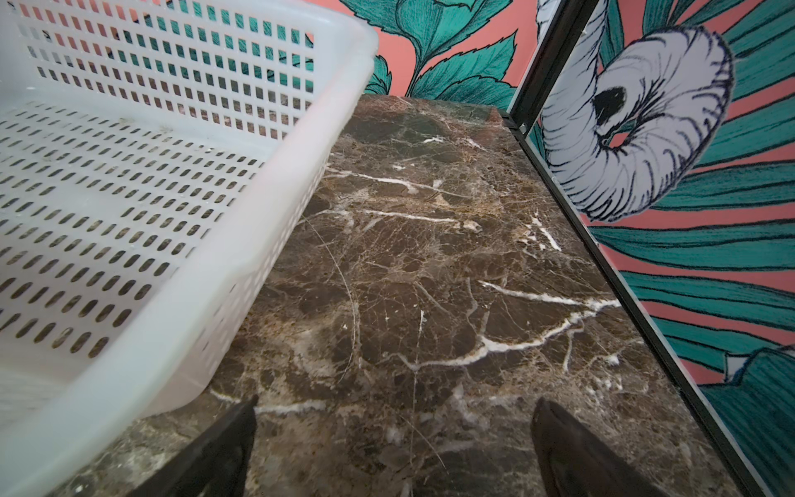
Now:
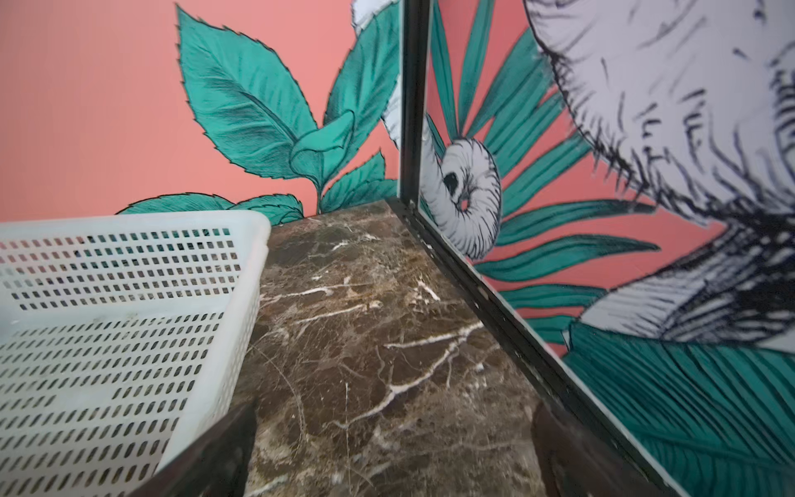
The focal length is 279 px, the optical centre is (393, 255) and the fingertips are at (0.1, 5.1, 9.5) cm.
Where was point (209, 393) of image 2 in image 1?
[245, 251]
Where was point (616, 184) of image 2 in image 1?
out of view
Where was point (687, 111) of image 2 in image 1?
out of view
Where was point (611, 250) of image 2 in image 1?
out of view
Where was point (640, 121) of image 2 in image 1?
out of view
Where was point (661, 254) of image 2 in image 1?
out of view
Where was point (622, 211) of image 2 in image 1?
out of view
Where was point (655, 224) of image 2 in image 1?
out of view
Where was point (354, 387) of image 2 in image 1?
[432, 320]
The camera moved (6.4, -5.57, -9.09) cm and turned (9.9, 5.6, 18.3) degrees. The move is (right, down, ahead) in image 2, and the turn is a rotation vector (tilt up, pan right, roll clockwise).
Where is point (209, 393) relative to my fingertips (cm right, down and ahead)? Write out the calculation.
Same point in image 1: (245, 251)
Lens distortion: small, but non-square pixels can throw off triangulation
Depth by eye ≈ 16.7 cm
Right of the camera ≈ -11.1 cm
Down from the camera ≈ 7.7 cm
From the fingertips = (right, down, depth) - fingertips = (-11.1, 7.7, 16.7) - (0.1, 5.1, 9.5) = (-11.2, 2.6, 7.2) cm
Would the fingertips close on that exact spot? no
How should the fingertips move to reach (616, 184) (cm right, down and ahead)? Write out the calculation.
Same point in image 1: out of view, so can't triangulate
Depth by eye ≈ 24.1 cm
Right of the camera ≈ 19.3 cm
Down from the camera ≈ -5.8 cm
From the fingertips = (right, down, depth) - fingertips = (19.3, -5.8, 24.1) - (0.1, 5.1, 9.5) = (19.2, -10.9, 14.6) cm
Would the fingertips close on that exact spot? no
